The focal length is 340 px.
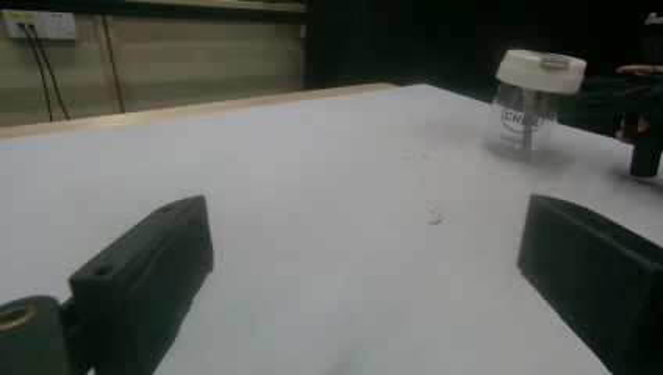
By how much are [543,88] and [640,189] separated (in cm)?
16.1

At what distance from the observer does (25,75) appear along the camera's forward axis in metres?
1.197

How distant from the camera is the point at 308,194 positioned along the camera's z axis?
288 millimetres

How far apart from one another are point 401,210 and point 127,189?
22.0cm

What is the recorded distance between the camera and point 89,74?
4.286 feet

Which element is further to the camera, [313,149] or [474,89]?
[474,89]

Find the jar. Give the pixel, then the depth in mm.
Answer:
[537, 100], 364 mm

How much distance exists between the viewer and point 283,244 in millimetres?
228

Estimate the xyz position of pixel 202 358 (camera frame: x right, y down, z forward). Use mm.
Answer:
(-59, 78, 155)

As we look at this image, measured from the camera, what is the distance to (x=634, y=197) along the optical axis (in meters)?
0.351

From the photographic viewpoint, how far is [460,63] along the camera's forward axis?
1.042 meters

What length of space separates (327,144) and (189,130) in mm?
152

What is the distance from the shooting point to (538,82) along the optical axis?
1.154 ft

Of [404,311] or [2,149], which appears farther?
[2,149]

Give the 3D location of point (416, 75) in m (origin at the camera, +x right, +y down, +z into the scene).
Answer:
(0.318, -0.421, 1.272)

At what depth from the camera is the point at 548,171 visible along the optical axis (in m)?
0.388

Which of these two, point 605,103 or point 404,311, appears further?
point 605,103

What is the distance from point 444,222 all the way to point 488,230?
0.116ft
